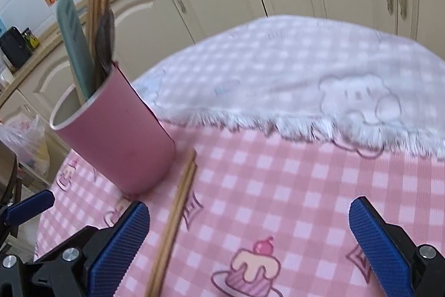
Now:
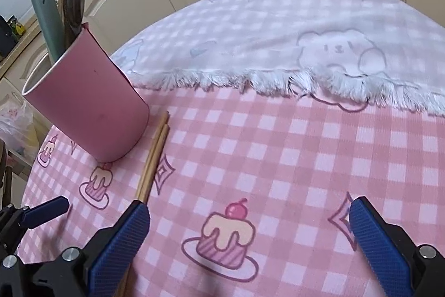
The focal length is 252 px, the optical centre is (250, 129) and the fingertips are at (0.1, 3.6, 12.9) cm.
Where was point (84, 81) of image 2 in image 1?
[116, 120]
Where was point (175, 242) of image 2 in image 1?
[204, 274]
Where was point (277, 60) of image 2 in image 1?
[300, 104]
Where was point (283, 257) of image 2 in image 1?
[305, 289]
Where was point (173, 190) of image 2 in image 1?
[202, 226]
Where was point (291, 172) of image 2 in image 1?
[313, 214]
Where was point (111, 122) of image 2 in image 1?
[140, 159]
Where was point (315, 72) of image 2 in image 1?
[336, 119]
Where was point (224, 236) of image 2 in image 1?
[252, 270]
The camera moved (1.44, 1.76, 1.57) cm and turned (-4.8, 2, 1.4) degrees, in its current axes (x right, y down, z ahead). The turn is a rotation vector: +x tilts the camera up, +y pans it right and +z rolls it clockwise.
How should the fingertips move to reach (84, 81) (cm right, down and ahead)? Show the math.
Same point in image 1: (116, 120)
Lens distortion: too large to triangulate
Depth by eye ≈ 16.2 cm
Right of the camera ≈ -12.8 cm
Down from the camera ≈ -3.8 cm
From the fingertips = (right, down, depth) - fingertips = (-12.8, -3.8, 16.2) - (0.1, 3.6, 12.9) = (-12.9, -7.4, 3.3) cm
Would closing now pinch that exact spot? no
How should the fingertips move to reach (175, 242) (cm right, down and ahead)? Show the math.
Same point in image 1: (204, 274)
Lens distortion: too large to triangulate
Depth by eye ≈ 15.7 cm
Right of the camera ≈ -5.2 cm
Down from the camera ≈ 7.8 cm
From the fingertips = (right, down, depth) - fingertips = (-5.2, 7.8, 15.7) - (0.1, 3.6, 12.9) = (-5.3, 4.2, 2.8) cm
Would closing now pinch that exact spot? no
